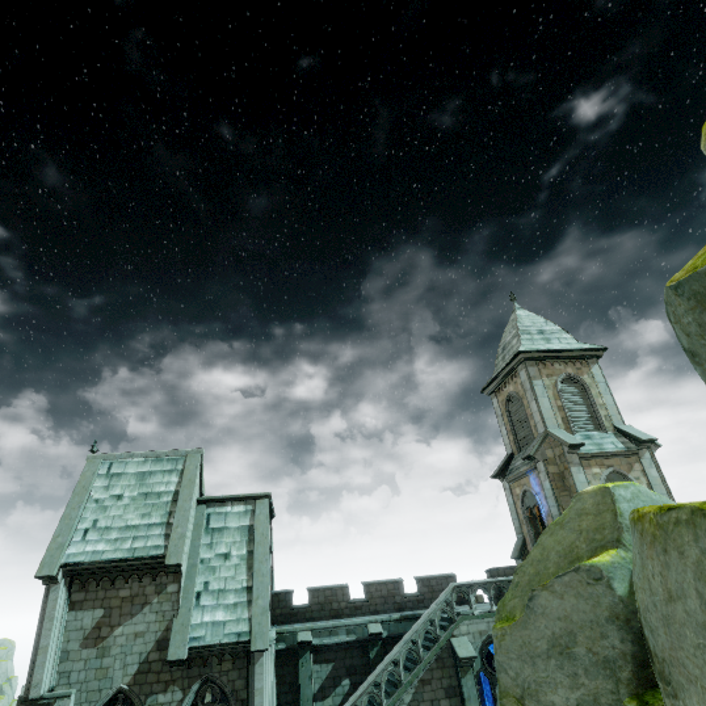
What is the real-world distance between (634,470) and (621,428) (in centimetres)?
254

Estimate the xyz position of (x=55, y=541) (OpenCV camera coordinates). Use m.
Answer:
(-12.36, 7.87, 16.48)

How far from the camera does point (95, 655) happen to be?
14.9m

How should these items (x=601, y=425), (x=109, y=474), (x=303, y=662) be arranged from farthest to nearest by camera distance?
(x=601, y=425) > (x=109, y=474) > (x=303, y=662)

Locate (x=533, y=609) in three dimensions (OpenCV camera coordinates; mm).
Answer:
(3687, 5307, 8499)

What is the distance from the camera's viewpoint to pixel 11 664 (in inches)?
2329

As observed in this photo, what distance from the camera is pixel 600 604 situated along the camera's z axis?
24.8 ft

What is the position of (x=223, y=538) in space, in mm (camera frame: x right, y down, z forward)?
(-6071, 8743, 18891)

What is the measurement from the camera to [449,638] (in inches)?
680

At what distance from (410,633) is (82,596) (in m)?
13.4

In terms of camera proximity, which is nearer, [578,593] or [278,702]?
[578,593]

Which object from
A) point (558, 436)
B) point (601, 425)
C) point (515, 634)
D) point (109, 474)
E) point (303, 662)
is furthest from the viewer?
point (601, 425)

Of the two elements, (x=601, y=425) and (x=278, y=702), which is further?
(x=601, y=425)

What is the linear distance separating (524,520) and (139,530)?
2069 cm

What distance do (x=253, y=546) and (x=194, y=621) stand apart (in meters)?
3.68

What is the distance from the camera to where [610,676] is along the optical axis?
274 inches

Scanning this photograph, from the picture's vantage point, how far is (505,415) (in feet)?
92.2

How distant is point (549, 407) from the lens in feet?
80.5

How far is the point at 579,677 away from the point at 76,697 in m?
17.1

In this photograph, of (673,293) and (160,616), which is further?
(160,616)

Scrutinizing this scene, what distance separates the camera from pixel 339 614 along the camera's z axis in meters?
22.4

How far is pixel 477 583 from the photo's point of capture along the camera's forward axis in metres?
18.6

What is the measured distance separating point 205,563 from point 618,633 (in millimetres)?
16138
